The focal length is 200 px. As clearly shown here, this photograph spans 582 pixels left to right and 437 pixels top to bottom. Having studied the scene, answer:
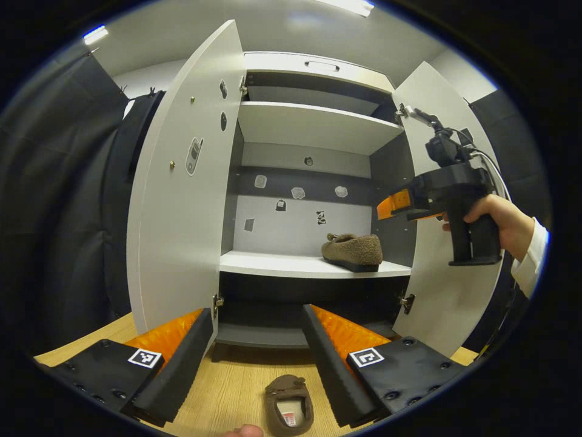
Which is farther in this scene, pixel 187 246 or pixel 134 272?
pixel 187 246

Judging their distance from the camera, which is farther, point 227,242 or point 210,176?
point 227,242

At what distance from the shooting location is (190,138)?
18.7 cm

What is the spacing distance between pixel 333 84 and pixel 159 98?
3.797 feet

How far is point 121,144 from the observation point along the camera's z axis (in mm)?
696

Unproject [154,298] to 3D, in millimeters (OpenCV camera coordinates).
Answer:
(-120, 84, 129)

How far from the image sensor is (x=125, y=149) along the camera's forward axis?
2.365 ft

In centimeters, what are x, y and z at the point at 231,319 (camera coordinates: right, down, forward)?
(-15.2, 32.1, 45.4)

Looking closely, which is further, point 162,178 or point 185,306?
point 185,306

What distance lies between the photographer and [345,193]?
71.1 centimetres

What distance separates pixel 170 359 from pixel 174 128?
21.4cm

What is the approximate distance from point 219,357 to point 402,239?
619 millimetres

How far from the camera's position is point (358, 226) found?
71.0cm

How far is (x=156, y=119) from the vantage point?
0.399ft

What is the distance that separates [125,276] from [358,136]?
130.4cm

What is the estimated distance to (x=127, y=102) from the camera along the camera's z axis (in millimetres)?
727

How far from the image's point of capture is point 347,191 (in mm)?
713
